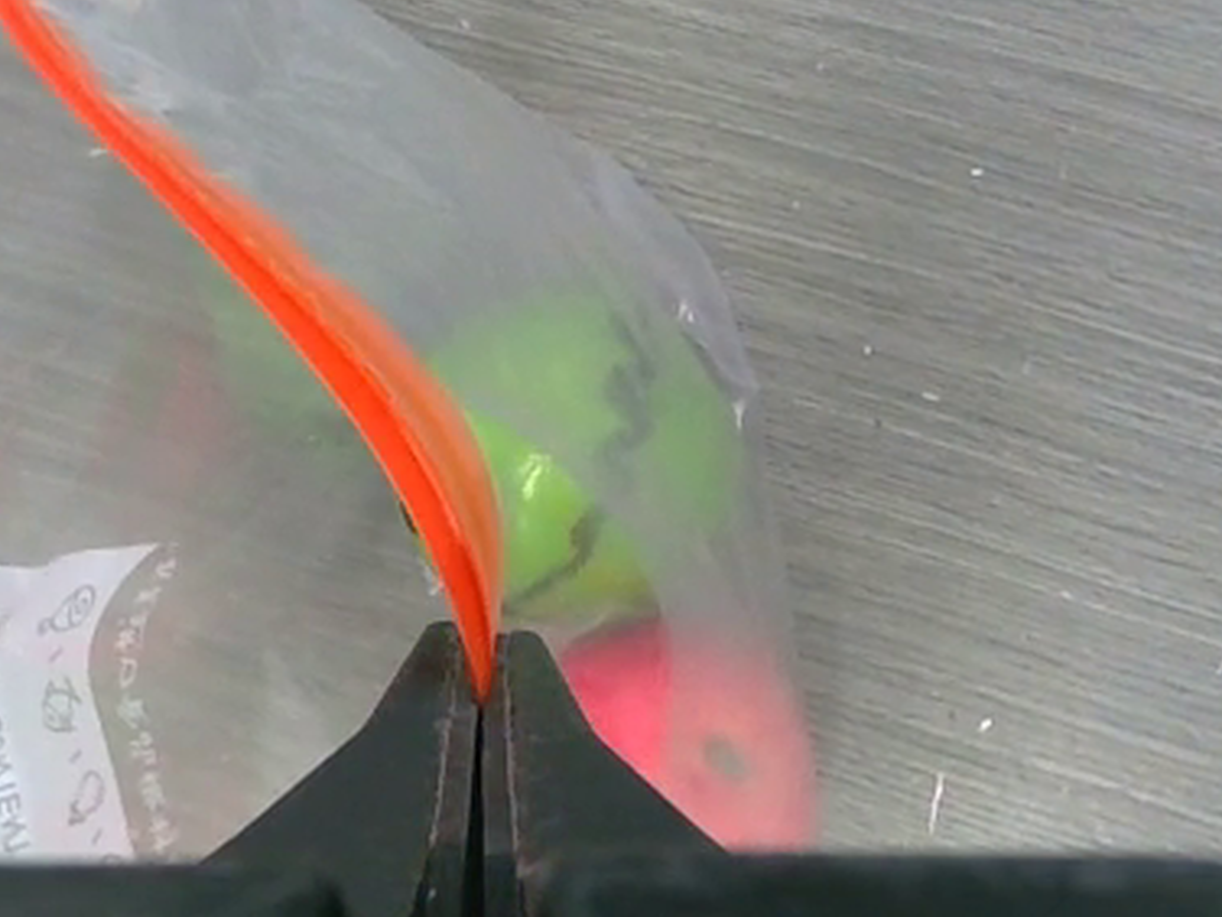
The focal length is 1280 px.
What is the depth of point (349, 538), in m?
0.380
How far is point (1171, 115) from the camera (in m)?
0.346
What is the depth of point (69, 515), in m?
0.397
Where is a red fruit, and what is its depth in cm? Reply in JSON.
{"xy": [693, 713], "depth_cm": 34.6}
